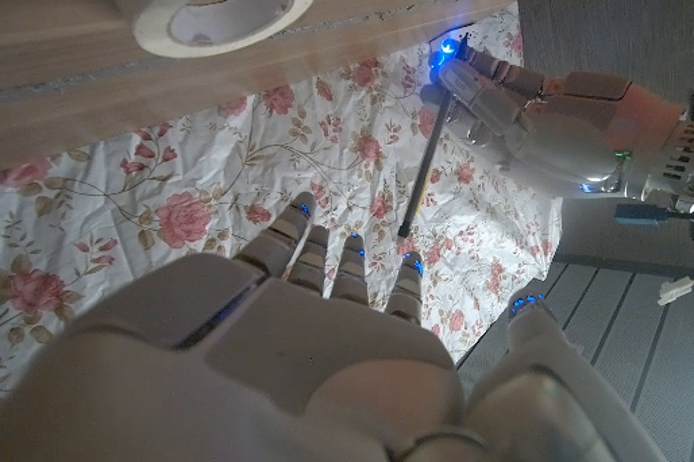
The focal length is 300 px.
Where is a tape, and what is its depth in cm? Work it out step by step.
Pixel: (196, 15)
Edge pixels: (124, 16), (299, 16)
Apparent span = 299 - 124 = 175 px
Physical span: about 10.9 cm
Depth = focal length * physical span / apparent span = 300 * 10.9 / 175 = 18.7 cm
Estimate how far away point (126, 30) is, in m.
0.206
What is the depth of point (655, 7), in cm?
128.2
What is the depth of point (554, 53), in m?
1.633
